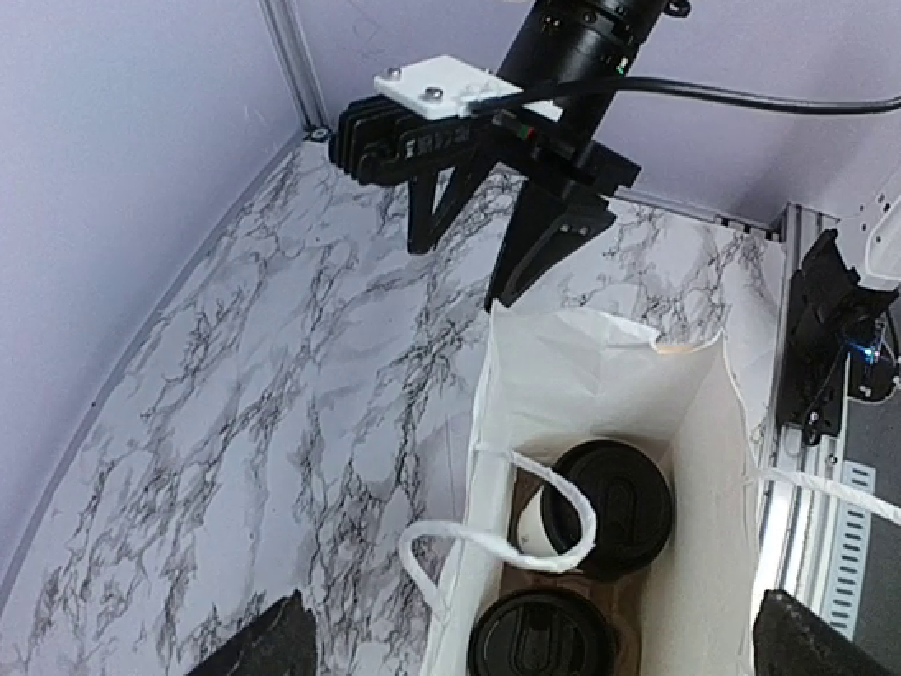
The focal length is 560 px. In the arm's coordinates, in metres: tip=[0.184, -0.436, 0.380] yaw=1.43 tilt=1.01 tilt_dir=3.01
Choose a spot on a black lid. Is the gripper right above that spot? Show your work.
Black lid: at (541, 660)
Going straight down, the gripper lands at: (540, 654)
Error right in the picture ≈ 0.000 m
Error up in the picture ≈ -0.003 m
Picture right, in the arm's axes = (cos(yaw), sin(yaw)) = (cos(1.43), sin(1.43)) = (0.140, 0.990)
Picture up, in the arm's axes = (-sin(yaw), cos(yaw)) = (-0.990, 0.140)
Move = error right * picture right + error up * picture up = 0.000 * (0.140, 0.990) + (-0.003) * (-0.990, 0.140) = (0.003, 0.000) m
New position = tip + move = (0.184, -0.436) + (0.003, 0.000) = (0.187, -0.436) m
Distance to move = sqrt(0.003^2 + 0.000^2) = 0.003 m
Lined up (within 0.02 m)? 0.003 < 0.02, so yes
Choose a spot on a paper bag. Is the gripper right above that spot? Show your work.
Paper bag: at (570, 376)
Going straight down, the gripper lands at: (540, 654)
Error right in the picture ≈ 0.019 m
Error up in the picture ≈ 0.139 m
Picture right, in the arm's axes = (cos(yaw), sin(yaw)) = (cos(1.43), sin(1.43)) = (0.140, 0.990)
Picture up, in the arm's axes = (-sin(yaw), cos(yaw)) = (-0.990, 0.140)
Move = error right * picture right + error up * picture up = 0.019 * (0.140, 0.990) + 0.139 * (-0.990, 0.140) = (-0.135, 0.038) m
New position = tip + move = (0.184, -0.436) + (-0.135, 0.038) = (0.049, -0.398) m
Distance to move = sqrt((-0.135)^2 + 0.038^2) = 0.140 m
Lined up (within 0.02 m)? 0.140 >= 0.02, so no
